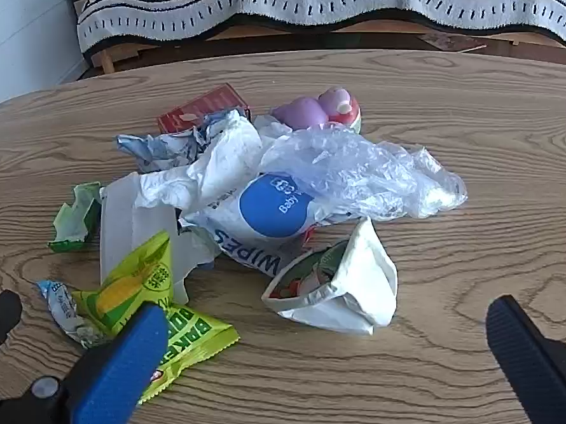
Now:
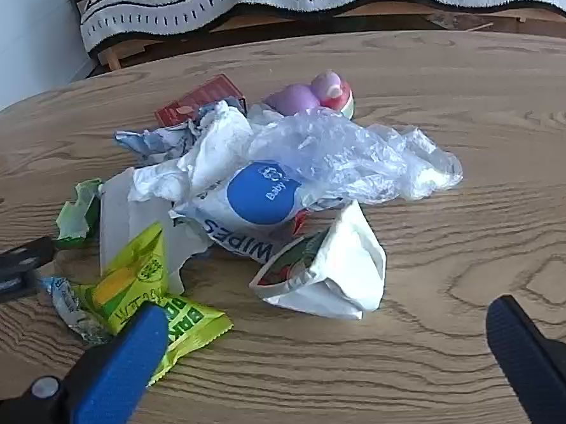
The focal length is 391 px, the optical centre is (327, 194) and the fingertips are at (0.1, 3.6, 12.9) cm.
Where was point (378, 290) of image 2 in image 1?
[391, 306]
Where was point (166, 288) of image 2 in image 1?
[171, 298]
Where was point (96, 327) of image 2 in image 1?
[96, 335]
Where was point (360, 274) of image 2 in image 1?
[374, 290]
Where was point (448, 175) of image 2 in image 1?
[453, 195]
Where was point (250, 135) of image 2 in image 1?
[259, 146]
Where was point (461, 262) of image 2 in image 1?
[466, 280]
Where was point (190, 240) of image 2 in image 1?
[196, 250]
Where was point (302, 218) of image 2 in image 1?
[310, 232]
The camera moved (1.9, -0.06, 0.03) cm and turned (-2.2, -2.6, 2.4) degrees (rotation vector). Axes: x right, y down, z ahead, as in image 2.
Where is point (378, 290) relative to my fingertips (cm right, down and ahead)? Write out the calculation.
Match in image 1: (391, 306)
Lens distortion: small
Without the rotation = (391, 306) rotated by (2.2, 2.6, -2.4) degrees = (413, 288)
Disparity in x = 413 − 378 = 35 px
Pixels from centre = 413 − 327 = 86 px
Depth = (focal length × move right − pixels from centre × move ahead) ÷ disparity = (391 × 1.9 − 86 × 0.03) ÷ 35 = (742.9 − 2.58) ÷ 35 = 740.32 ÷ 35 = 21.2 cm
Right of the camera ≈ 2.8 cm
Down from the camera ≈ 5.4 cm
From the fingertips = (right, down, depth) − fingertips = (2.8, 5.4, 21.2) − (0.1, 3.6, 12.9) = (2.7, 1.8, 8.3) cm
Would the fingertips close on that exact spot? no
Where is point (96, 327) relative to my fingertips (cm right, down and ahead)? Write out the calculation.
Match in image 1: (96, 335)
Lens distortion: large, but it has little effect on this depth
Without the rotation = (96, 335) rotated by (2.2, 2.6, -2.4) degrees = (128, 324)
Disparity in x = 128 − 96 = 32 px
Pixels from centre = 128 − 327 = -199 px
Depth = (focal length × move right − pixels from centre × move ahead) ÷ disparity = (391 × 1.9 − (-199) × 0.03) ÷ 32 = (742.9 − (-5.97)) ÷ 32 = 748.87 ÷ 32 = 23.4 cm
Right of the camera ≈ -16.6 cm
Down from the camera ≈ 9.6 cm
From the fingertips = (right, down, depth) − fingertips = (-16.6, 9.6, 23.4) − (0.1, 3.6, 12.9) = (-16.7, 6.0, 10.5) cm
Would the fingertips close on that exact spot? no
